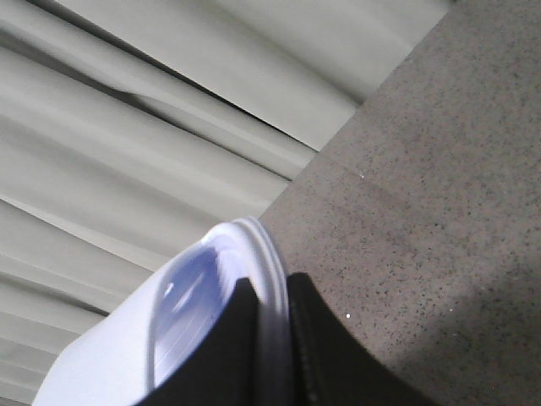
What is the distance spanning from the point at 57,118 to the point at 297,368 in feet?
2.25

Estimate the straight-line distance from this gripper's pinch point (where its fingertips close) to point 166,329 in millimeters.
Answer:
72

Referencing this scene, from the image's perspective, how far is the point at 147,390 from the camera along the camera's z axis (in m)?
0.13

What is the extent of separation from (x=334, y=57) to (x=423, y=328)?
392 mm

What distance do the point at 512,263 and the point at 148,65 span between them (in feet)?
1.66

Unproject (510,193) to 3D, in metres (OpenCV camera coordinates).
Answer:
(0.170, -0.001, 0.301)

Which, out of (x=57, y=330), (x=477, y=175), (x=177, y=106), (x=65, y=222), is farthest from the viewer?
(x=57, y=330)

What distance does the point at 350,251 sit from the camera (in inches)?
17.48

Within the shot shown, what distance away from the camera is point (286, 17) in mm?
547

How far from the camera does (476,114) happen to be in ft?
1.22

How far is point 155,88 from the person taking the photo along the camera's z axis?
59.0 centimetres

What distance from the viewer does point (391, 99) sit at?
0.52m

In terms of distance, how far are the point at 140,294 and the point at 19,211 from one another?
0.76m

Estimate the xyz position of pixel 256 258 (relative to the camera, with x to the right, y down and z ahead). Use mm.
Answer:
(-5, 18, 115)

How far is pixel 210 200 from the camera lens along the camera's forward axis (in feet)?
2.47

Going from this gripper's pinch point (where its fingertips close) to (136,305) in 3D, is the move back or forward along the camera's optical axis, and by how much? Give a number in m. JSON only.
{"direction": "forward", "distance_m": 0.048}

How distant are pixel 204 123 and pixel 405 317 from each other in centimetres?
42.6

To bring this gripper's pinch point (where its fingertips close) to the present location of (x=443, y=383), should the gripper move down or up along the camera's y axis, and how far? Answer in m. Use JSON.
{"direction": "down", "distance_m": 0.094}

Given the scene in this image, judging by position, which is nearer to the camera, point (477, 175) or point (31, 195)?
point (477, 175)

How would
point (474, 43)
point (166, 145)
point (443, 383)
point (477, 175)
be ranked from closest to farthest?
point (443, 383) → point (477, 175) → point (474, 43) → point (166, 145)

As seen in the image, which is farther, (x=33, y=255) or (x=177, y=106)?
(x=33, y=255)

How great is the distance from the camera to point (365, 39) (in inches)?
21.54

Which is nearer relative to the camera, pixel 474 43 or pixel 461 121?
pixel 461 121

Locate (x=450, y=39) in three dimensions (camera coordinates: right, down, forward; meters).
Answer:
(0.197, -0.173, 0.467)

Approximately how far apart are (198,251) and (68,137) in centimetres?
62.5

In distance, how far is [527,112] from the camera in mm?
320

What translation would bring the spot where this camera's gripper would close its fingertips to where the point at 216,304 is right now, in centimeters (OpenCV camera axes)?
(-2.3, 1.2, 4.7)
